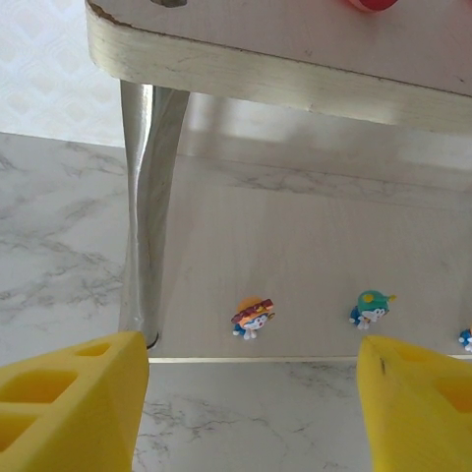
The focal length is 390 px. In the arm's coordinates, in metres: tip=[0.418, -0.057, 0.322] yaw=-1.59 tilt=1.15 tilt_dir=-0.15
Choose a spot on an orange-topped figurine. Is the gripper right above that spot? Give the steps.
Orange-topped figurine: pixel (255, 314)
Spot straight below the gripper: (160, 462)
Gap right in the image ≈ 0.056 m
Gap up in the image ≈ 0.103 m
Image right, in the arm's axes = (cos(yaw), sin(yaw)) = (cos(-1.59), sin(-1.59)) = (-0.019, -1.000)
Image up, in the arm's axes = (-sin(yaw), cos(yaw)) = (1.000, -0.019)
Move = gap right × image right + gap up × image up = 0.056 × (-0.019, -1.000) + 0.103 × (1.000, -0.019) = (0.102, -0.058) m
New position = tip + move = (0.418, -0.057) + (0.102, -0.058) = (0.520, -0.115) m
Length of the move = √(0.102² + (-0.058)²) = 0.117 m
Lined up (within 0.02 m)? 0.117 ≥ 0.02, so no
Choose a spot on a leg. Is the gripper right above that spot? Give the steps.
Leg: pixel (154, 110)
Spot straight below the gripper: (160, 462)
Gap right in the image ≈ -0.036 m
Gap up in the image ≈ 0.072 m
Image right, in the arm's axes = (cos(yaw), sin(yaw)) = (cos(-1.59), sin(-1.59)) = (-0.019, -1.000)
Image up, in the arm's axes = (-sin(yaw), cos(yaw)) = (1.000, -0.019)
Move = gap right × image right + gap up × image up = -0.036 × (-0.019, -1.000) + 0.072 × (1.000, -0.019) = (0.073, 0.035) m
New position = tip + move = (0.418, -0.057) + (0.073, 0.035) = (0.491, -0.022) m
Length of the move = √(0.073² + 0.035²) = 0.081 m
Lined up (within 0.02 m)? 0.081 ≥ 0.02, so no
